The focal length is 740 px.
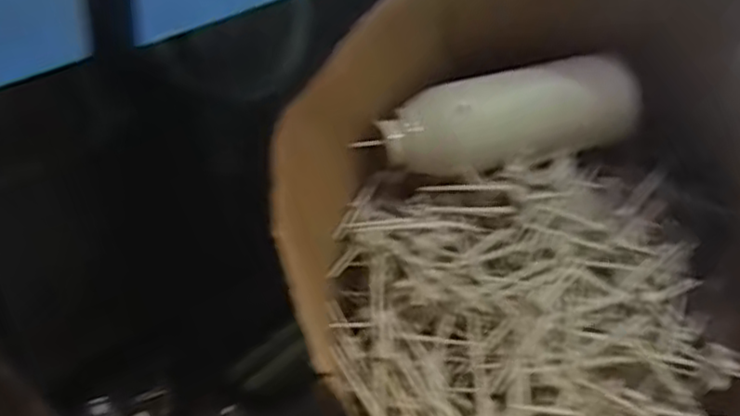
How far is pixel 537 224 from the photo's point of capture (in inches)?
38.34

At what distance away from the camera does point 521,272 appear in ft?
3.15

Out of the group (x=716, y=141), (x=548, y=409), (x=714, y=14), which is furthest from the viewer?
(x=716, y=141)

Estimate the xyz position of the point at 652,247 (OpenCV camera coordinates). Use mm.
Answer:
(382, 54, 1003)

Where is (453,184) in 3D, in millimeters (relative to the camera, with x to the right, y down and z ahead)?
(118, -34, 1049)

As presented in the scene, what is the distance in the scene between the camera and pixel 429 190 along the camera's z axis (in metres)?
1.07

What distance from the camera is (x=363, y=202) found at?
1098mm

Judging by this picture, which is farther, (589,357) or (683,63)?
(683,63)

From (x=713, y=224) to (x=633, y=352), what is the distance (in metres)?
0.32

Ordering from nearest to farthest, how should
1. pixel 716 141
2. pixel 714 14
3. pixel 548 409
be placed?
pixel 548 409, pixel 714 14, pixel 716 141

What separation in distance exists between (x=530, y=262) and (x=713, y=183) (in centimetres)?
33.2

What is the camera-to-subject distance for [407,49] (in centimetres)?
98.0

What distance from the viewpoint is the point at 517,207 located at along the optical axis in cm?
102.1

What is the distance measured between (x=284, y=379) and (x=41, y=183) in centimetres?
58.1

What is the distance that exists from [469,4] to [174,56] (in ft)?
1.29

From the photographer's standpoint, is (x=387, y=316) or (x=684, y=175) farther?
(x=684, y=175)

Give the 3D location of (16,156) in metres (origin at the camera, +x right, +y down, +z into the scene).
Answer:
(-0.395, -0.058, 0.826)

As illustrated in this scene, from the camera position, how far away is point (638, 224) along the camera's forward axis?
104.4 cm

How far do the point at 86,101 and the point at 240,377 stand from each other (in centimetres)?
61.4

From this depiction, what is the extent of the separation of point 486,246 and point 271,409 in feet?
1.75

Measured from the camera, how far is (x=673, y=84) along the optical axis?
1031 millimetres

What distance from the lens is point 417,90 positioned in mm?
1053

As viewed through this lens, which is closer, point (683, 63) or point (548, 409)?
point (548, 409)
